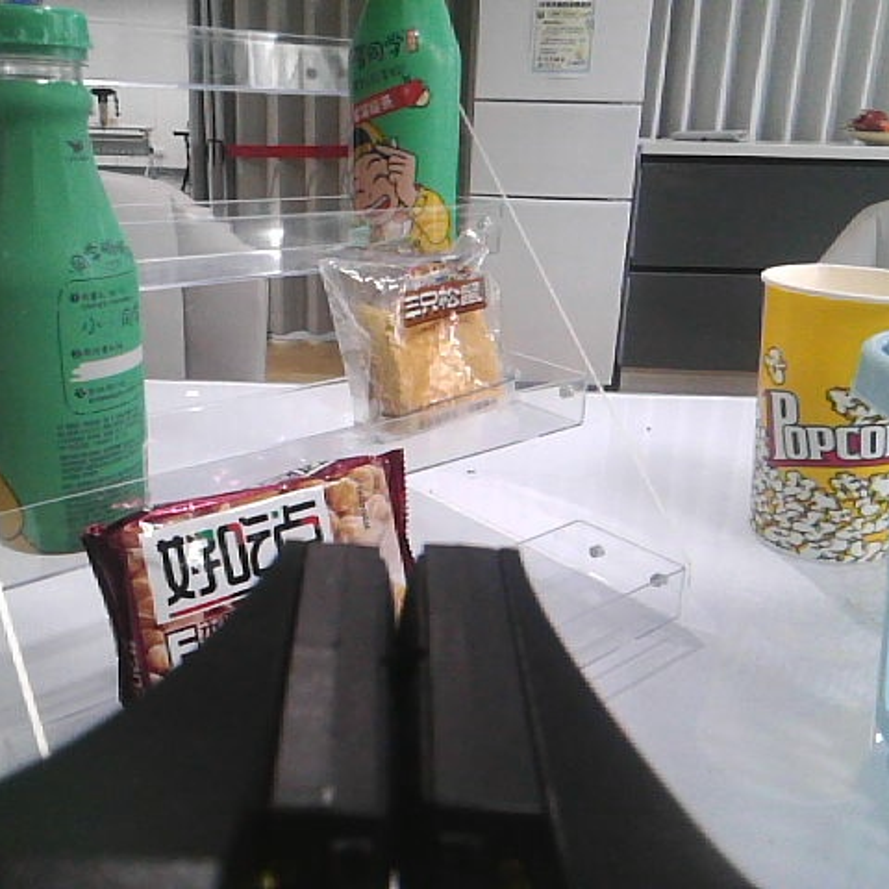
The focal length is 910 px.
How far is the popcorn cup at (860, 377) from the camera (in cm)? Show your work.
Physical size ≈ 19.9 cm
Endpoints: (847, 562), (869, 267)
Size in pixels = √((869 - 847)² + (562 - 267)²) = 296 px
Distance = focal length · physical size / size in pixels = 910 · 19.9 / 296 = 61.2 cm
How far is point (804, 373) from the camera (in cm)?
56.3
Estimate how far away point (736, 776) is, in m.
0.40
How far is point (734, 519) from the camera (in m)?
0.66
